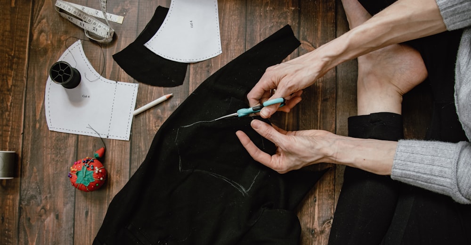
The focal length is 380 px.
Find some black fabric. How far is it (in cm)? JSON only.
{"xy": [150, 60], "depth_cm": 66.6}
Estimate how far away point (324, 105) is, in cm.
67.6
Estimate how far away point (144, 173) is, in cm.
61.5
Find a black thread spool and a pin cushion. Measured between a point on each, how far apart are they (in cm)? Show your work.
Black thread spool: at (65, 74), depth ≈ 64.2 cm
Pin cushion: at (88, 173), depth ≈ 62.2 cm
Difference in the image plane ≈ 17.0 cm
Depth difference = 64.2 - 62.2 = 2.0 cm
Straight-line distance = √(difference in the image plane² + depth difference²) = √(17.0² + 2.0²) = 17.1 cm
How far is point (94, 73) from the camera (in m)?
0.667
